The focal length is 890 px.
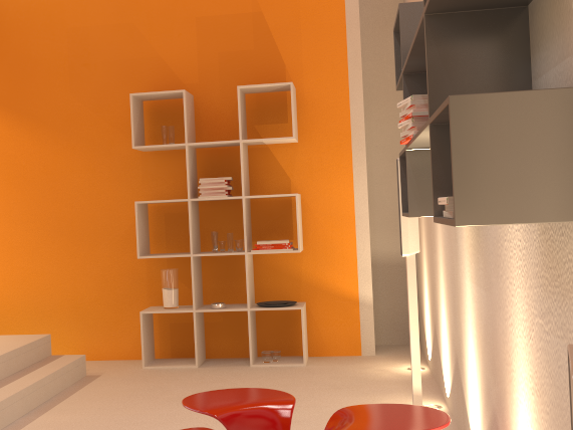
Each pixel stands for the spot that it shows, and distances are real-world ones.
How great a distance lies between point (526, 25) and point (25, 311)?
5.44 meters

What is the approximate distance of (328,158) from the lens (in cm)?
668

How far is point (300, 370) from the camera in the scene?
20.2 feet

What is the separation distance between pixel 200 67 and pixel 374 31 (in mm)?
1446

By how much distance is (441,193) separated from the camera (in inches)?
90.5

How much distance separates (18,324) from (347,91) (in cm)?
312

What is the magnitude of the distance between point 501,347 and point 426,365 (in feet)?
10.8

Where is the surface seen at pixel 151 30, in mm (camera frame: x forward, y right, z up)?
(6771, -1041, 1417)

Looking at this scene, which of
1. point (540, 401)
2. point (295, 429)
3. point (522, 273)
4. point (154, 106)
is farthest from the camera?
point (154, 106)

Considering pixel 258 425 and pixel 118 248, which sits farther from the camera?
pixel 118 248

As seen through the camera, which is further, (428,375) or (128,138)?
(128,138)

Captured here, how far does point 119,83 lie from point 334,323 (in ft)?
8.03

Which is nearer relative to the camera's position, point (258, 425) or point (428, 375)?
point (258, 425)

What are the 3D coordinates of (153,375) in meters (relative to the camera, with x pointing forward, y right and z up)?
(6.13, -0.93, -1.11)

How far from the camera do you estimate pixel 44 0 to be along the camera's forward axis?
683cm

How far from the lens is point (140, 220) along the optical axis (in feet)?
21.3

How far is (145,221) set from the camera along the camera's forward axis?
661 centimetres

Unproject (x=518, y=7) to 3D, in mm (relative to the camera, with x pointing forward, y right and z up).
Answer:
(2281, 573, 516)

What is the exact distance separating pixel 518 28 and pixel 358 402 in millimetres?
3206

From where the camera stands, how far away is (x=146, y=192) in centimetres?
679

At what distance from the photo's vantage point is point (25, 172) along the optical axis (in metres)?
6.86

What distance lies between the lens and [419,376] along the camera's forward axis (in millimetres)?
4154

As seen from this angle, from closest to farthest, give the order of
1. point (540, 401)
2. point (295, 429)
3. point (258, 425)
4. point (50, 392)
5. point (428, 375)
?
point (540, 401)
point (258, 425)
point (295, 429)
point (50, 392)
point (428, 375)
